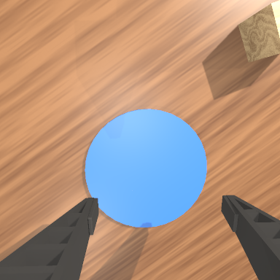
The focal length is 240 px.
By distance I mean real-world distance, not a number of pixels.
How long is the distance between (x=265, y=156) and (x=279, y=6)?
0.338ft

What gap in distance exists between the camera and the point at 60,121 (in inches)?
6.64

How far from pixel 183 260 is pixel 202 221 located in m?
0.036

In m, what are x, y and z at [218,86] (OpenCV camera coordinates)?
(0.056, -0.038, 0.172)

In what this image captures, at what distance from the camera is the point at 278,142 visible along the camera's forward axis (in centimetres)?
18.3

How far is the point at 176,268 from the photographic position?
19.4cm

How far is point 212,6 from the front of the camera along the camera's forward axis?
163 millimetres

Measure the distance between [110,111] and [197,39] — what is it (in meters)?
0.077

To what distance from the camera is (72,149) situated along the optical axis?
6.78 inches

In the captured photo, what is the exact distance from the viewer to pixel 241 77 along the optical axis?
172mm

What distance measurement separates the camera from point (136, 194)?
177 millimetres

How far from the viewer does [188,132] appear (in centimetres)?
17.2

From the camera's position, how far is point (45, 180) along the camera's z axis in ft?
0.573

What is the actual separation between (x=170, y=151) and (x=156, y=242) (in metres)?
0.073

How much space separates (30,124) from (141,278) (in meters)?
0.144

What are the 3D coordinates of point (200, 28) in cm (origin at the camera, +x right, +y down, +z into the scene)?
(4.1, -7.6, 16.5)

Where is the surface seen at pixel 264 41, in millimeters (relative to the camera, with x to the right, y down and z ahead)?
(75, -59, 146)

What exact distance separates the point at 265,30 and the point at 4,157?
18.6cm
